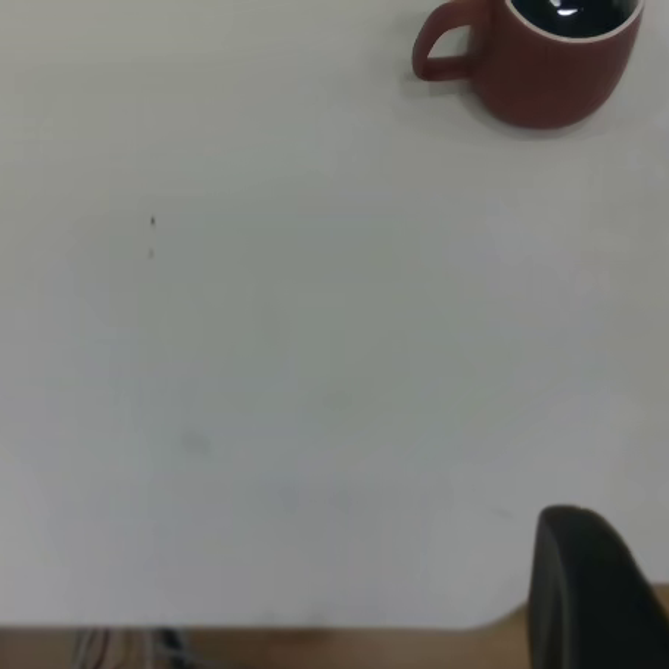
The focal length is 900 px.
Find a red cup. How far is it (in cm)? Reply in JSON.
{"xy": [544, 61], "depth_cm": 48.5}
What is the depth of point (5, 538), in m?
0.493
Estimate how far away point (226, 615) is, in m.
0.480
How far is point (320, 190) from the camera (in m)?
0.546
